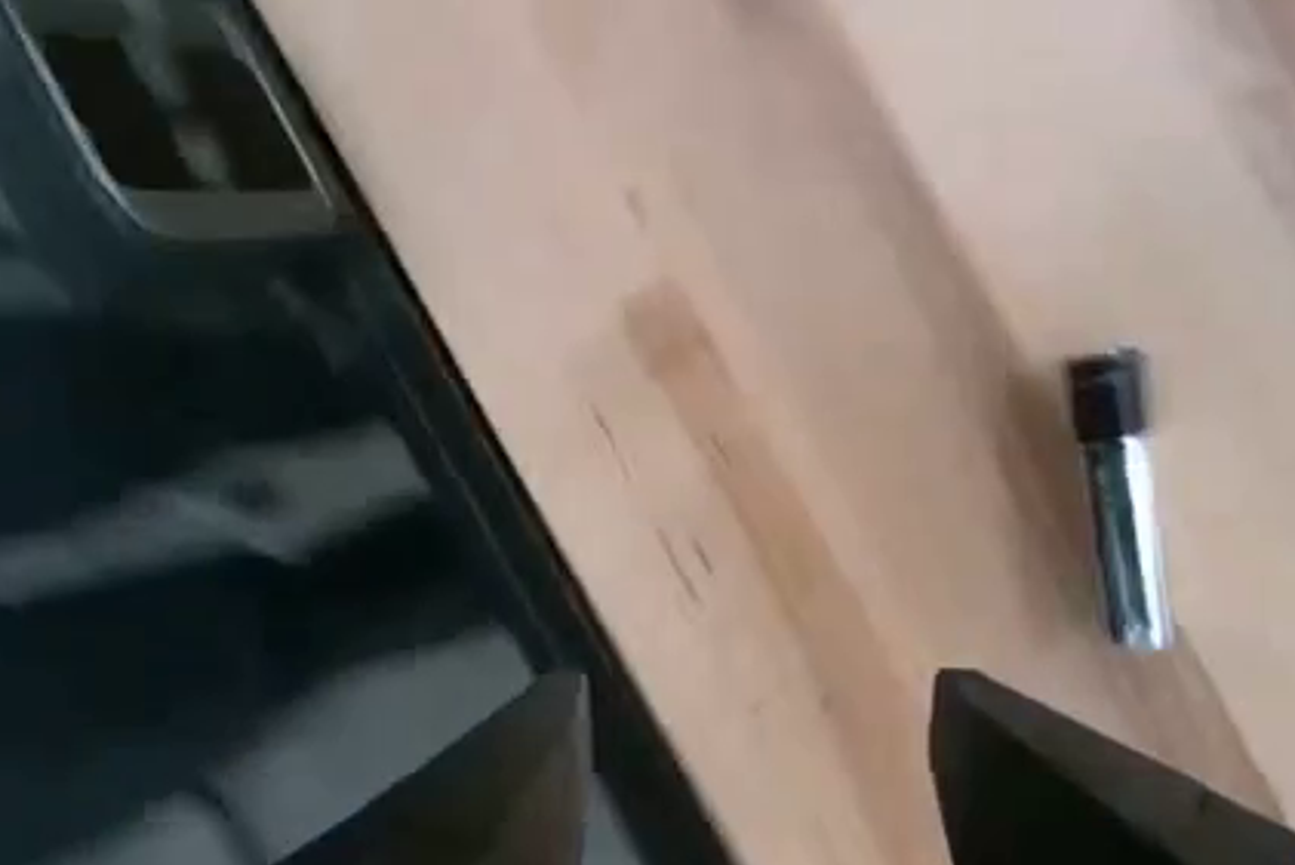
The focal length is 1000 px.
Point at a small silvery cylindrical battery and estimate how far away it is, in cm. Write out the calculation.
Position in the image: (1118, 540)
Opposite edges: (1103, 354), (1142, 647)
Apparent span = √((1142 − 1103)² + (647 − 354)²) = 296 px
Real span ≈ 4.5 cm
Depth = focal length × real span / apparent span = 1000 × 4.5 / 296 = 15.2 cm
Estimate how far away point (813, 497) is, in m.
0.175
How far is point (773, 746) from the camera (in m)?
0.192
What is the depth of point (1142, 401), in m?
0.147
